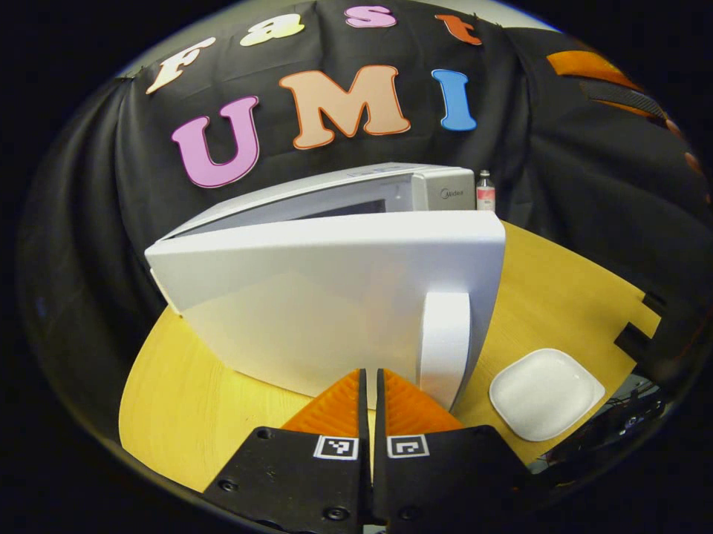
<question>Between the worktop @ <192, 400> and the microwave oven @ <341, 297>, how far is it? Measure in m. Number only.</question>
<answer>0.350</answer>
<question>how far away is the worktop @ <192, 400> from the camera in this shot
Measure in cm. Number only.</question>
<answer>24.6</answer>
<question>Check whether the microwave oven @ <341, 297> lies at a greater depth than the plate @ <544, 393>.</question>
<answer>no</answer>
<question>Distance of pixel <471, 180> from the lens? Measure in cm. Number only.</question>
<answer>24.0</answer>
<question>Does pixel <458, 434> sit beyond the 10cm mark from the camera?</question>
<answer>no</answer>
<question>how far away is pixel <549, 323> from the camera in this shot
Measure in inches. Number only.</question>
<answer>10.6</answer>
